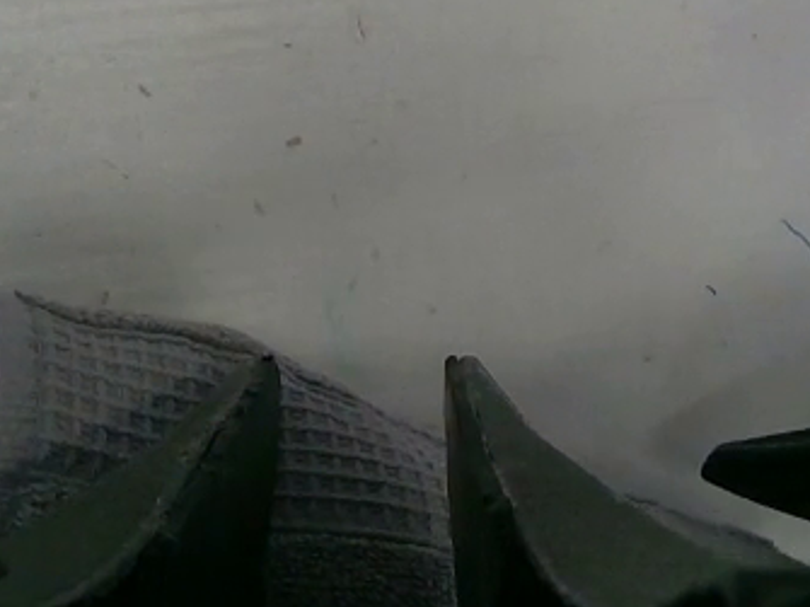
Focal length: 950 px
Please estimate the fingertips' distance from the grey towel at <20, 395>. I need it in centimeters.
5.1cm
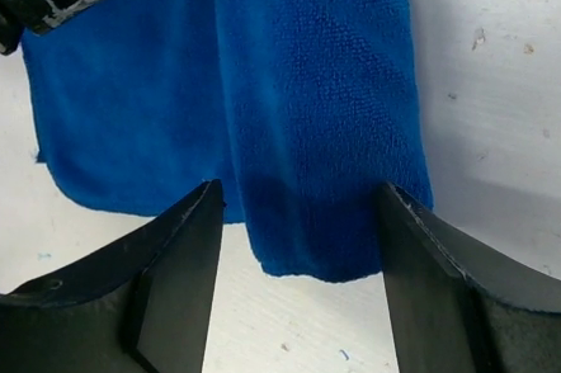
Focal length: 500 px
Please estimate the fingertips' distance from the blue cloth at <249, 65>. I need it in centimeters.
4.3cm
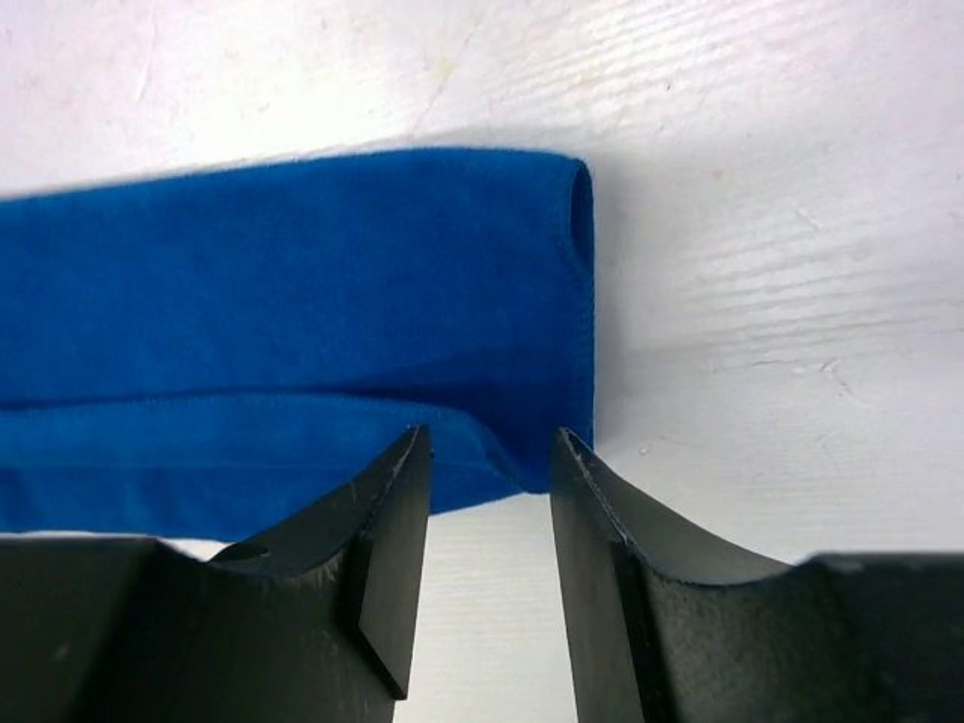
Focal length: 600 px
Please estimate the fingertips' distance from the blue cloth at <222, 338>. I need it in centimeters.
12.5cm
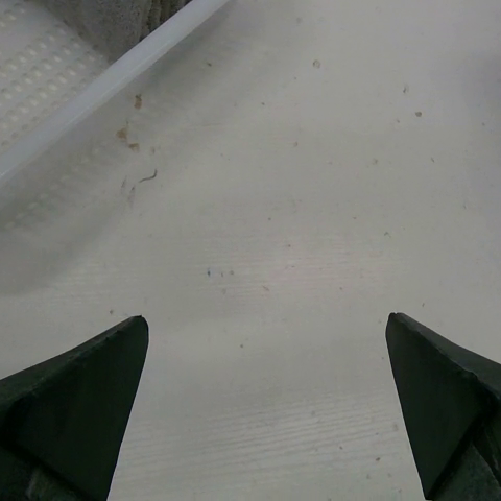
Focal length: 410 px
Please estimate the fingertips' distance from the grey towel at <113, 25>. I need it in centimeters.
24.2cm
